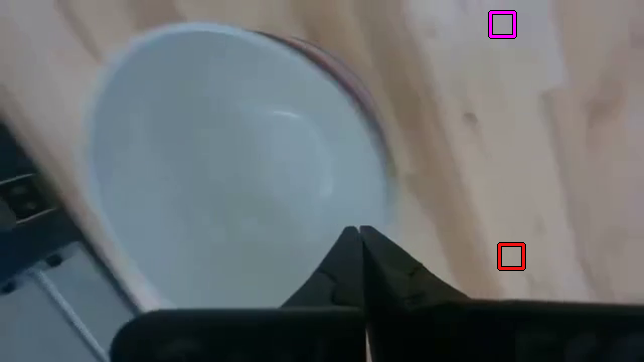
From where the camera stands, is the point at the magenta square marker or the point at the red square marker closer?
The point at the magenta square marker

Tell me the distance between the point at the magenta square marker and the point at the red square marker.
Approx. 199 mm

